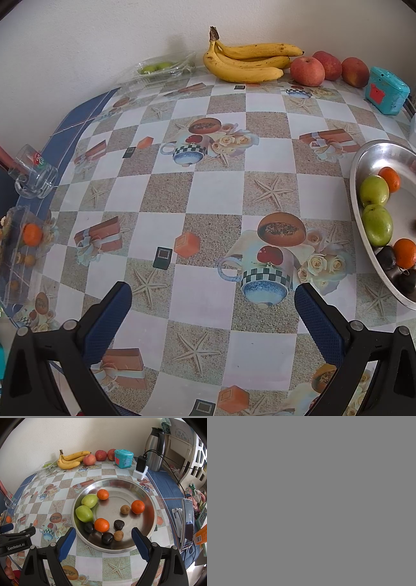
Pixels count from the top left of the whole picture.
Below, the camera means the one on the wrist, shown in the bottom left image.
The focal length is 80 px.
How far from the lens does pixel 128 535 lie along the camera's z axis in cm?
18.7

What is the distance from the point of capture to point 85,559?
159mm

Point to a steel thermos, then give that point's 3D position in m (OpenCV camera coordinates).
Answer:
[152, 461], at (0.280, -0.258, 0.329)

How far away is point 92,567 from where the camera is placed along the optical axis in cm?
14.6

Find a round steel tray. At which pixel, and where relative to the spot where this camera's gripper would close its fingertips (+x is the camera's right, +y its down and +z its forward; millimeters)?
(145, 490), offset (134, -89, 97)

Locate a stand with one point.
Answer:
(178, 521)

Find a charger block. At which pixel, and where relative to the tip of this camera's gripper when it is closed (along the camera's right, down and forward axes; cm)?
[141, 469], offset (16.2, -19.5, 14.9)

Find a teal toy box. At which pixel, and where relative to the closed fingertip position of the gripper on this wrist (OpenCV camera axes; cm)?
[123, 458], offset (9.5, -26.1, 18.4)

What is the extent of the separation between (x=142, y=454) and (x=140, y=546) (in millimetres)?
612

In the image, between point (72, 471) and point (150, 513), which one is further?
point (72, 471)

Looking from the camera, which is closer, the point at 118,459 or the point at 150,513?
the point at 150,513

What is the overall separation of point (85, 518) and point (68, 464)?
36.8 cm

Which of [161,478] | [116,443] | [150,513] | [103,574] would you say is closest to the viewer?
[103,574]

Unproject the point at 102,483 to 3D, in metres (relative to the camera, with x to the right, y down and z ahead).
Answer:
(-0.003, -0.079, 0.267)

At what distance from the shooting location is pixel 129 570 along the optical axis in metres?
0.13

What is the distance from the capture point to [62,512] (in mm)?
239

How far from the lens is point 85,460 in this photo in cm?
36.5

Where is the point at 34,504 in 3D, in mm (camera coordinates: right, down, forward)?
(-323, -11, 273)

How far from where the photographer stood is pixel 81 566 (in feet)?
0.48

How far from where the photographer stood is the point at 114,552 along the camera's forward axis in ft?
0.46

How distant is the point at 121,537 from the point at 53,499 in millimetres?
283

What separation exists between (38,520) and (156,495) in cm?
46.2
